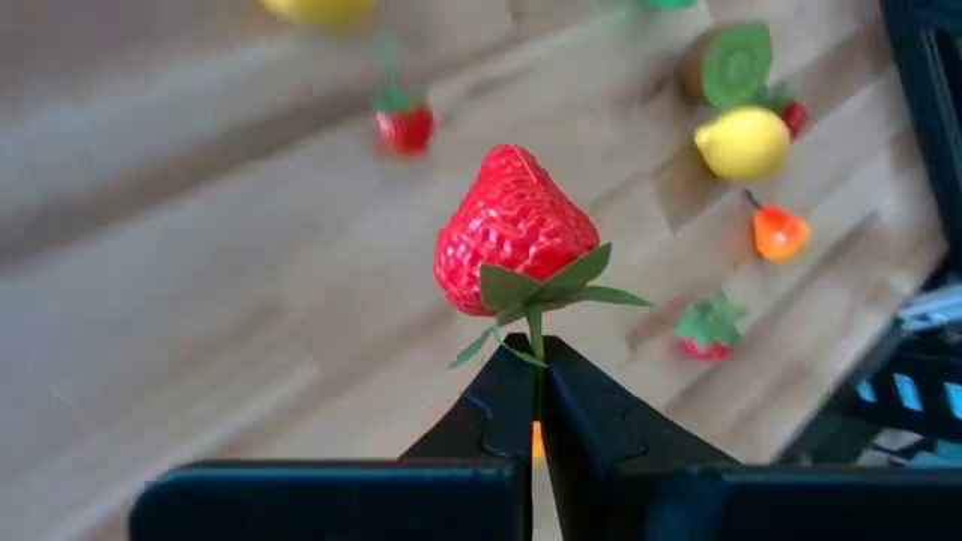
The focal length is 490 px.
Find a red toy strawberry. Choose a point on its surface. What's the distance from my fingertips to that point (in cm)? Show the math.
Where the fingertips would meet: pixel (529, 359), depth ≈ 11.0 cm
Red toy strawberry: pixel (707, 331), depth ≈ 27.2 cm
Forward = object depth − fingertip depth = 27.2 − 11.0 = 16.2 cm
Right of the fingertips ≈ 11.5 cm
Down from the fingertips ≈ 1.3 cm
Straight-line distance = √(forward² + right² + down²) = √(16.2² + 11.5² + 1.3²) = 19.9 cm
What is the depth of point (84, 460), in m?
0.17
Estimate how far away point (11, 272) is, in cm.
15.9
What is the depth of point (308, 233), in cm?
20.1
